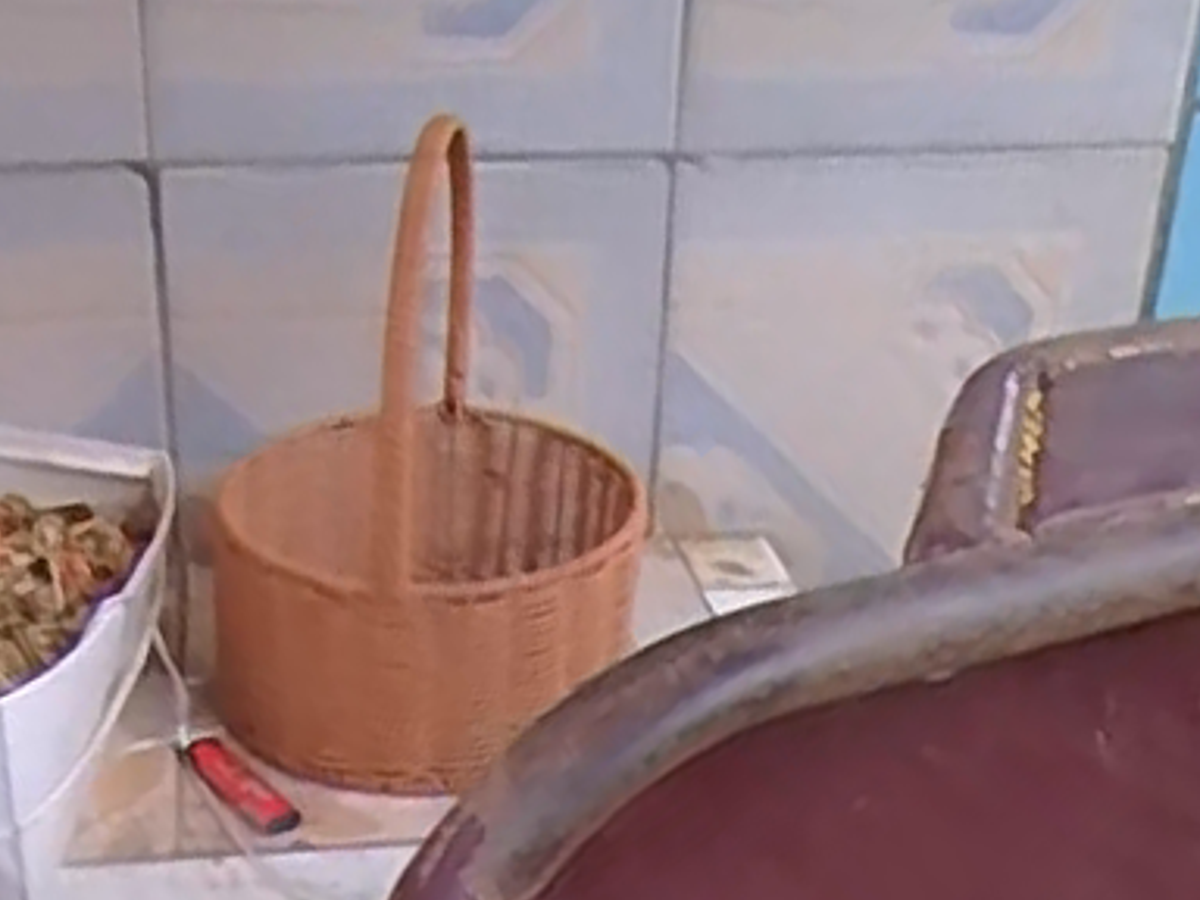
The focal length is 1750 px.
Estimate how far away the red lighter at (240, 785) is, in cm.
86.4
